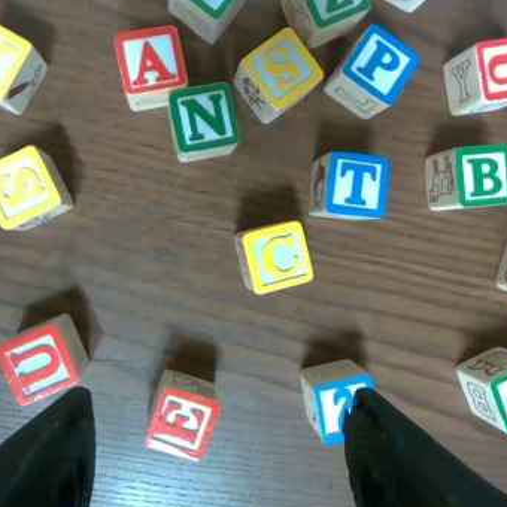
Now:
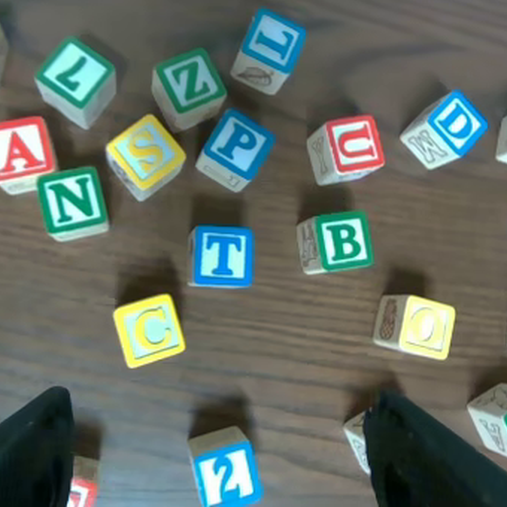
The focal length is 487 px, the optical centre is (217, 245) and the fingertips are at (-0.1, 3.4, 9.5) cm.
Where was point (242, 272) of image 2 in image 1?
[375, 202]
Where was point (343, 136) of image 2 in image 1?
[495, 59]
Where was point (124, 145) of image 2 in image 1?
[260, 60]
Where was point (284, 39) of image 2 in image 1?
out of view
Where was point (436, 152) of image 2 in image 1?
out of view
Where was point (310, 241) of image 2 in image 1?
[445, 175]
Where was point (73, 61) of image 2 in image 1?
out of view
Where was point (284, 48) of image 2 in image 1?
out of view
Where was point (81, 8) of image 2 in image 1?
out of view
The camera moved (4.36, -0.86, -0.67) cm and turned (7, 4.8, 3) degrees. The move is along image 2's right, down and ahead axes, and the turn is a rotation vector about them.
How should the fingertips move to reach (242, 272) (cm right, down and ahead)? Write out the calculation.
Match in image 1: (375, 202)
Lens distortion: small
Corrected for the turn = (375, 202) rotated by (-7, -4.8, -3) degrees = (330, 255)
Shift in x = 330 − 242 = 88 px
Pixels from centre = 330 − 217 = 113 px
Depth = (focal length × move right − pixels from centre × move ahead) ÷ shift = (487 × 4.36 − 113 × (-0.67)) ÷ 88 = (2123.32 − (-75.71)) ÷ 88 = 2199.03 ÷ 88 = 25.0 cm
Right of the camera = (x − centre x) × depth ÷ focal length = (242 − 217) × 25.0 ÷ 487 = 1.3 cm
Down from the camera = (y − centre y) × depth ÷ focal length = (272 − 245) × 25.0 ÷ 487 = 1.4 cm
Offset = (right, down, depth) − fingertips = (1.3, 1.4, 25.0) − (-0.1, 3.4, 9.5) = (1.4, -2.0, 15.5) cm
Between the fingers? no
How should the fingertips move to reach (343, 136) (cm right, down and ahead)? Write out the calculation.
Match in image 1: (495, 59)
Lens distortion: small
Corrected for the turn = (495, 59) rotated by (-7, -4.8, -3) degrees = (426, 119)
Shift in x = 426 − 343 = 83 px
Pixels from centre = 426 − 217 = 209 px
Depth = (focal length × move right − pixels from centre × move ahead) ÷ shift = (487 × 4.36 − 209 × (-0.67)) ÷ 83 = (2123.32 − (-140.03)) ÷ 83 = 2263.35 ÷ 83 = 27.3 cm
Right of the camera = (x − centre x) × depth ÷ focal length = (343 − 217) × 27.3 ÷ 487 = 7.1 cm
Down from the camera = (y − centre y) × depth ÷ focal length = (136 − 245) × 27.3 ÷ 487 = -6.1 cm
Offset = (right, down, depth) − fingertips = (7.1, -6.1, 27.3) − (-0.1, 3.4, 9.5) = (7.2, -9.5, 17.8) cm
Between the fingers? no
